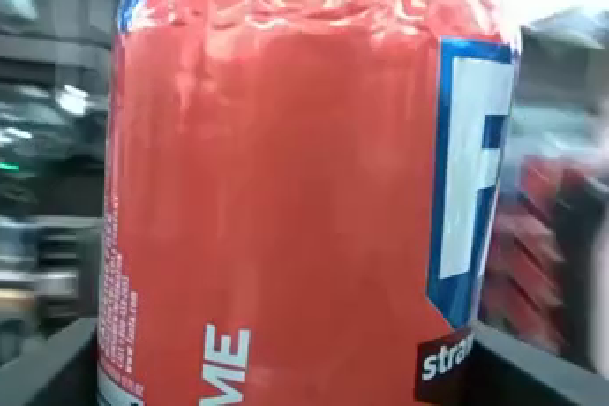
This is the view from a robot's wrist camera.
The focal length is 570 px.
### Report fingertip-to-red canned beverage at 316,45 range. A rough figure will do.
The red canned beverage sits 6 centimeters from the gripper's fingertips.

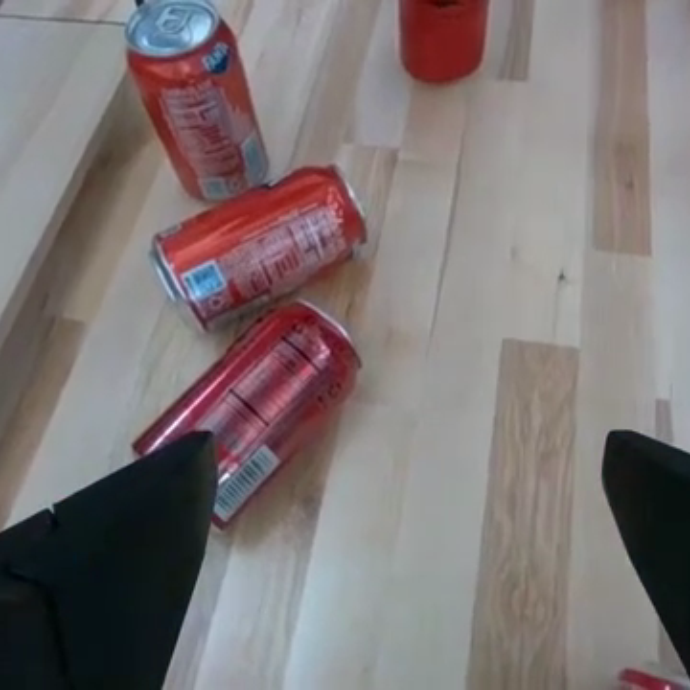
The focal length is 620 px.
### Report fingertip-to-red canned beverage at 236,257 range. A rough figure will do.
The red canned beverage at 236,257 sits 25 centimeters from the gripper's fingertips.

